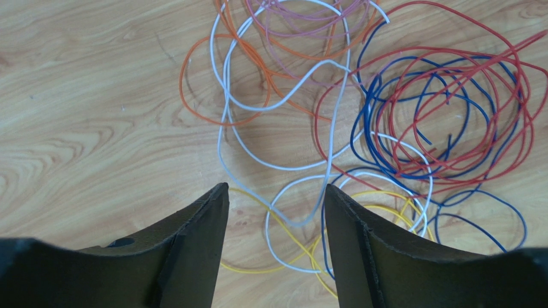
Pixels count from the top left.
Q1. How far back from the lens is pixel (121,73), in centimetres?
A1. 21.3 cm.

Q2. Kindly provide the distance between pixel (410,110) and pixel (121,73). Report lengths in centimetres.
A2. 23.2 cm.

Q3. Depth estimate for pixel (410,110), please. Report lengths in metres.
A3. 0.228 m.

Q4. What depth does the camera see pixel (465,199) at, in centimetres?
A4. 25.0 cm.

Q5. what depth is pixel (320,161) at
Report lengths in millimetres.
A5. 235 mm.

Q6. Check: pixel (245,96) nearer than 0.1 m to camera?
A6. Nope.

